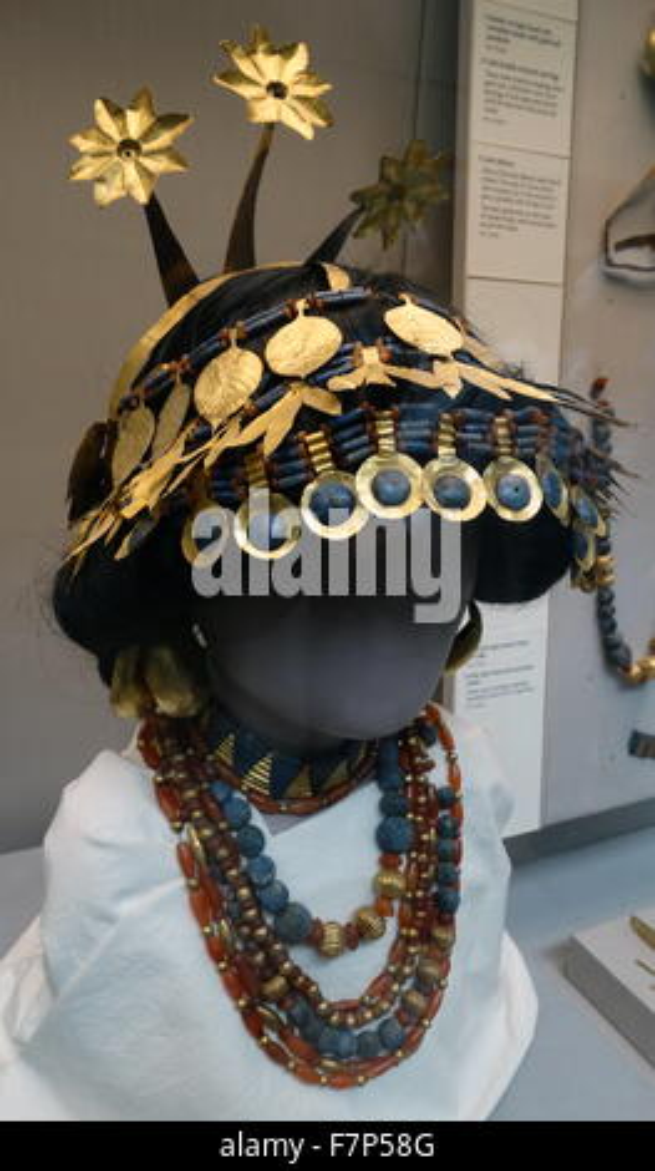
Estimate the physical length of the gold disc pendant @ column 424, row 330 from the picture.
About 1.6 inches
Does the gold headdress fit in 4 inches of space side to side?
Nope
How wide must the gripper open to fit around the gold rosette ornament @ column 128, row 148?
About 2.6 inches
